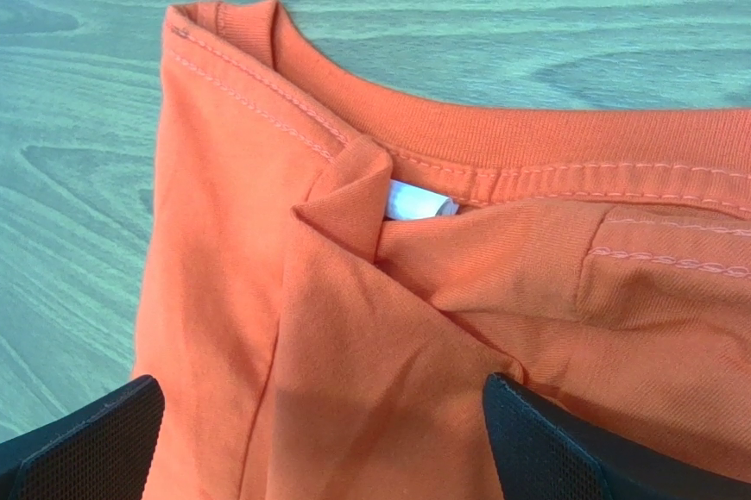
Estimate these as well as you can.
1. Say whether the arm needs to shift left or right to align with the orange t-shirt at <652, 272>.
Right.
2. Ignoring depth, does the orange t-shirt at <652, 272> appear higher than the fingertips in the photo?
Yes.
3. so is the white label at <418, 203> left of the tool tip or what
No.
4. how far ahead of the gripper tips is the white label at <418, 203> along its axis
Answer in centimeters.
Roughly 4.6 cm.
